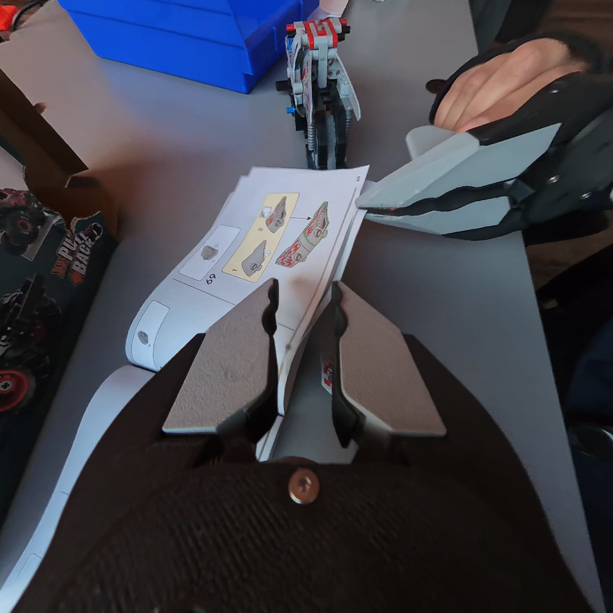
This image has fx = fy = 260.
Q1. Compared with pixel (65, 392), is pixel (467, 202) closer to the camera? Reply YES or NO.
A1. YES

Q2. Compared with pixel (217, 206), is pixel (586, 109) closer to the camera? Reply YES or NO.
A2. YES

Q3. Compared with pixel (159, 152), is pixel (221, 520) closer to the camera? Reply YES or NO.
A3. YES

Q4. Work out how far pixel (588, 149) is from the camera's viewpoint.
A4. Roughly 136 mm.

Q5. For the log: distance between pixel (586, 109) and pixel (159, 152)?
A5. About 367 mm apart.

